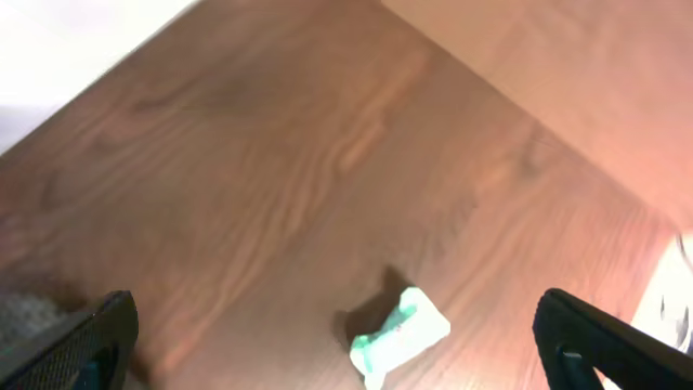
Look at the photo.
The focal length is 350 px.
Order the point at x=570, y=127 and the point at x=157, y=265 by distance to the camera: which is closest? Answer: The point at x=157, y=265.
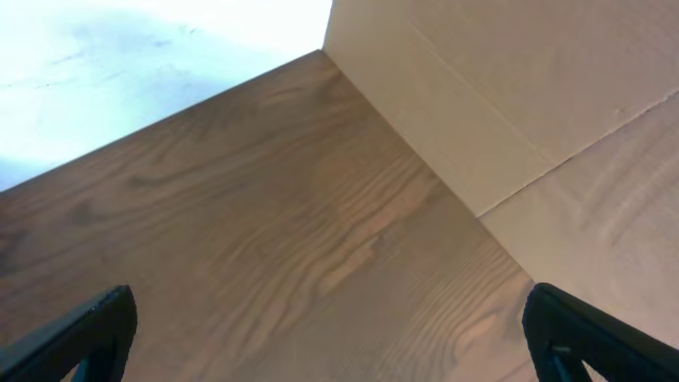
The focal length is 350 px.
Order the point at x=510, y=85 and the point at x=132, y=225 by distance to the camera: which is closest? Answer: The point at x=510, y=85.
